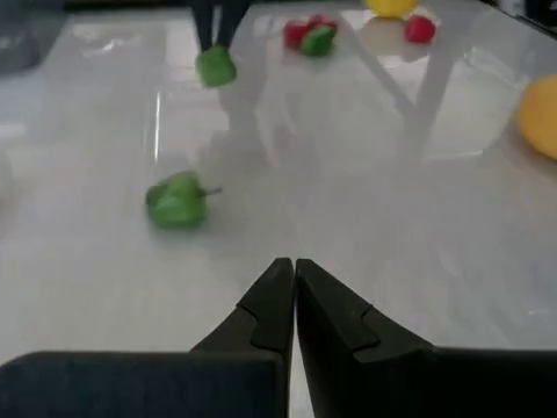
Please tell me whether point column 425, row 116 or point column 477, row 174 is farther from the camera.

Point column 425, row 116 is further away.

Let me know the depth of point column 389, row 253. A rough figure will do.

8 inches.

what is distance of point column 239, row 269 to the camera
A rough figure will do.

Roughly 8 inches from the viewpoint.

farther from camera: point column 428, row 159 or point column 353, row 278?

It's point column 428, row 159.

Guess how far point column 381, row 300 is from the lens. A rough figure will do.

Roughly 7 inches.

